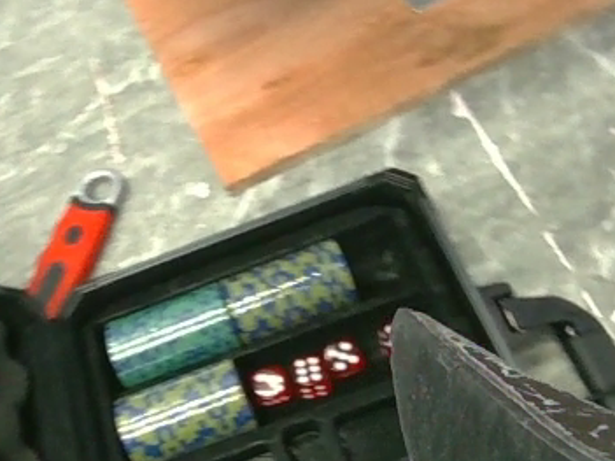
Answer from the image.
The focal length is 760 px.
distance from camera to the spot at pixel column 605, row 176 (cm): 47.3
the spot at pixel column 508, row 390 distance from lens (cm): 10.5
depth reading for the spot at pixel column 368, row 121 (cm): 50.3
